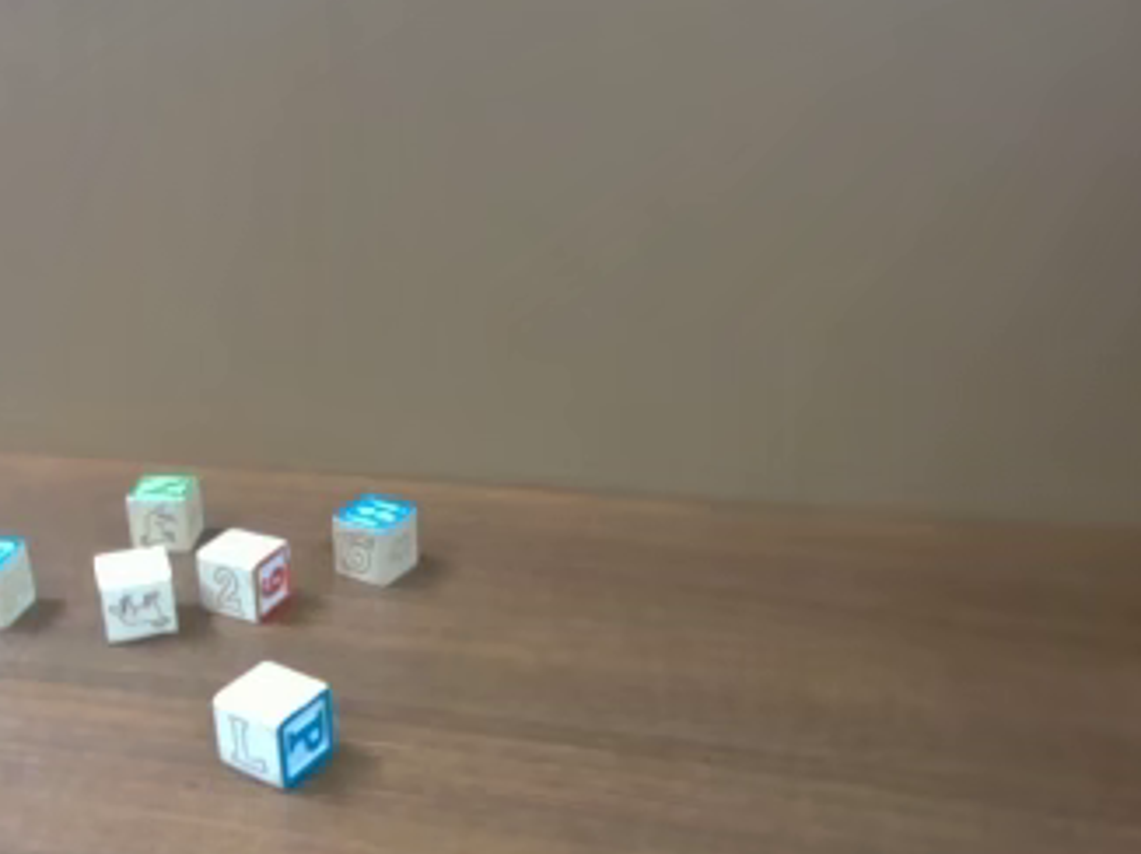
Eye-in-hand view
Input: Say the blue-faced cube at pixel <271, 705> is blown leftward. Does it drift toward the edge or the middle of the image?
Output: The edge
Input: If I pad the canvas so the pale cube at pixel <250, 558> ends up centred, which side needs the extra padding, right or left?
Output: Left
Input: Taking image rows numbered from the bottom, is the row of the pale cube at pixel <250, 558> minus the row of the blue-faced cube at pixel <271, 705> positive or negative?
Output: Positive
